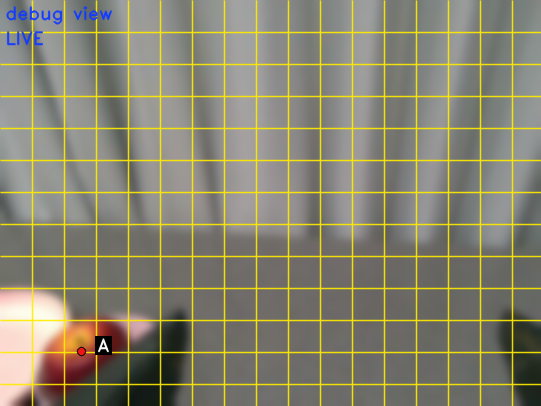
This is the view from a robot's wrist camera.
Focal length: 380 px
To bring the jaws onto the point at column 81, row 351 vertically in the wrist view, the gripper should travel 202 mm down.
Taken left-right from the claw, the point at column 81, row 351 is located 218 mm to the left.
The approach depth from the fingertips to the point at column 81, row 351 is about 173 mm.
